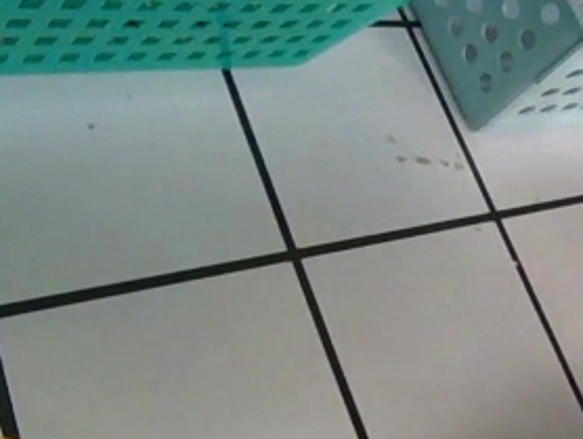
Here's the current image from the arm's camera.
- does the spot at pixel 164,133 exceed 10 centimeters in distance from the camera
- yes
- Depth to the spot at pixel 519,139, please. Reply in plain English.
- The estimated depth of the spot at pixel 519,139 from the camera is 37.3 centimeters.
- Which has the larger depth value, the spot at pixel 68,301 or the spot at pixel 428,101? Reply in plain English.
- Of the spot at pixel 68,301 and the spot at pixel 428,101, the one farther from the camera is the spot at pixel 428,101.
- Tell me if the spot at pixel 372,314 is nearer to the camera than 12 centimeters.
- no
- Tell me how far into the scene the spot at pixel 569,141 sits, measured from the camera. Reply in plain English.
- The range from the camera to the spot at pixel 569,141 is 39.0 centimeters.
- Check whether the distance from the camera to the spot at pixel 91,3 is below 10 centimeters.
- no
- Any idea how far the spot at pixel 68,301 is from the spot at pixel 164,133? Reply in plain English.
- A string stretched from the spot at pixel 68,301 to the spot at pixel 164,133 would measure 7.0 centimeters.
